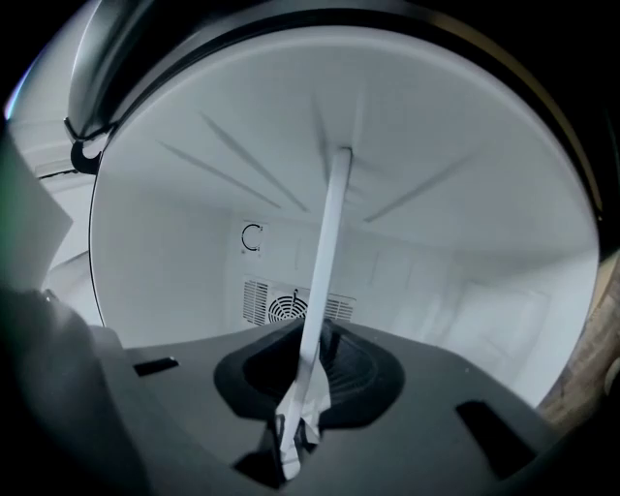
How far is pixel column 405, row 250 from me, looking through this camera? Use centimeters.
Roughly 20.8 centimeters.

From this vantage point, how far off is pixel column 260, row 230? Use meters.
It's roughly 0.240 meters from the lens.

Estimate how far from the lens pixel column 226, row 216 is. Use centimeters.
Somewhere near 23.6 centimeters.

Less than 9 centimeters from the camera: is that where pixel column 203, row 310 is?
No.

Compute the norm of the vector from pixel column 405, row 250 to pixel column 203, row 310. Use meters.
I get 0.357 meters.

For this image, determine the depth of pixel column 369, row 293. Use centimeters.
It's about 22.2 centimeters away.

